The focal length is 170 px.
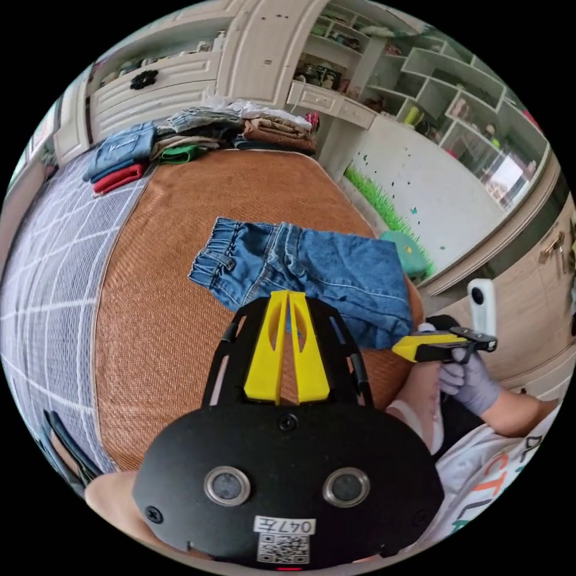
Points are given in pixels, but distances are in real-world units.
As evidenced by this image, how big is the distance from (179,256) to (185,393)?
0.809 ft

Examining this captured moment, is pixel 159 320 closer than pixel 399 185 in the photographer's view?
Yes

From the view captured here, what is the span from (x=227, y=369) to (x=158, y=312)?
0.248 metres

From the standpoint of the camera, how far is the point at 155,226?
0.305m

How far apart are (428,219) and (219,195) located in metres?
1.434

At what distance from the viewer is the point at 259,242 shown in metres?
0.319

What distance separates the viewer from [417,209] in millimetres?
1032

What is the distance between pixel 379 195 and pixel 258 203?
1.517 m

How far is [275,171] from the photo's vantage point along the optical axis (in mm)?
521

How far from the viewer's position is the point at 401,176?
42.00 inches

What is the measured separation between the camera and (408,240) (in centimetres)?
97.6

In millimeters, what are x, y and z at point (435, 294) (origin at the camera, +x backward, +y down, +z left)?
(-1247, 20, -1404)

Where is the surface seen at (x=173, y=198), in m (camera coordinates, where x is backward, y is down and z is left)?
(-0.360, -0.263, 0.321)

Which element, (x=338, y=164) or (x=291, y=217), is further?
(x=338, y=164)

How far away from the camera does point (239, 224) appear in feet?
1.058

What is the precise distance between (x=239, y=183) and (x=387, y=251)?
46.3 centimetres

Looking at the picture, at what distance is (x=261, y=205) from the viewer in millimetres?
409

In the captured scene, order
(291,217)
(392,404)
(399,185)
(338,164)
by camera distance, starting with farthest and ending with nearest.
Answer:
(338,164) > (399,185) > (291,217) > (392,404)

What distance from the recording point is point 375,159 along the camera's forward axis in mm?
1239

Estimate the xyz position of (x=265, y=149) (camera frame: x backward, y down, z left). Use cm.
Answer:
(-59.7, -64.7, 10.6)

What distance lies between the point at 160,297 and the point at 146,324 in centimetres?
5.3

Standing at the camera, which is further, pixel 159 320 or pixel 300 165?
pixel 300 165

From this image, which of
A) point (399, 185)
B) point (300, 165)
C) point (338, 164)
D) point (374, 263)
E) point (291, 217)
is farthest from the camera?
point (338, 164)
